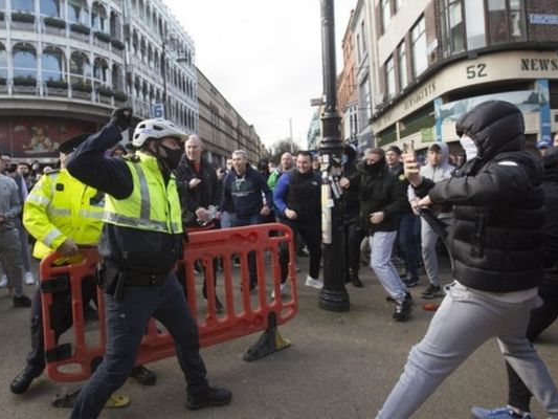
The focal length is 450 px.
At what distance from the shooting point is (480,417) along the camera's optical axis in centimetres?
295

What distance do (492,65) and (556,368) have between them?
606 inches

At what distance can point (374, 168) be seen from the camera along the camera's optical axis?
18.8 ft

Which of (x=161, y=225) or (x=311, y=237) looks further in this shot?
(x=311, y=237)

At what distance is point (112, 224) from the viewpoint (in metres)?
2.66

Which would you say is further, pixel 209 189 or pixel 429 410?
pixel 209 189

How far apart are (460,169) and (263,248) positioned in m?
1.99

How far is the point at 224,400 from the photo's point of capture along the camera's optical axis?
3.22 m

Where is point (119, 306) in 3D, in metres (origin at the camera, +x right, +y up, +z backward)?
(-0.95, -0.58, -2.67)

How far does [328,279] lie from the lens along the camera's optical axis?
5.48 metres

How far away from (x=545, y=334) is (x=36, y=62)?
30.0 metres

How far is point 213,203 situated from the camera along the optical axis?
19.9 feet

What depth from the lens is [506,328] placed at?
2.45m

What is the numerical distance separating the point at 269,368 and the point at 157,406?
3.31ft

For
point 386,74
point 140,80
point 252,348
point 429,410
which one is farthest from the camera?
point 140,80

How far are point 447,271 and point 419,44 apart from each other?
1659cm

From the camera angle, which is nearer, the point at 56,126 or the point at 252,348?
the point at 252,348

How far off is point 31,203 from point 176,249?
1465 millimetres

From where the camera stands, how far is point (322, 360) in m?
4.00

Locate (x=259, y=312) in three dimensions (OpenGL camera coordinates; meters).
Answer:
(-0.18, -0.93, -4.08)

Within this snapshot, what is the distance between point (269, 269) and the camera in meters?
8.01

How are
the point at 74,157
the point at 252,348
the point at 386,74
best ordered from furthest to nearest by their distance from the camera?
the point at 386,74 → the point at 252,348 → the point at 74,157

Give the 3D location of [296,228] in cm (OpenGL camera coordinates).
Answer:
(25, -27, -638)
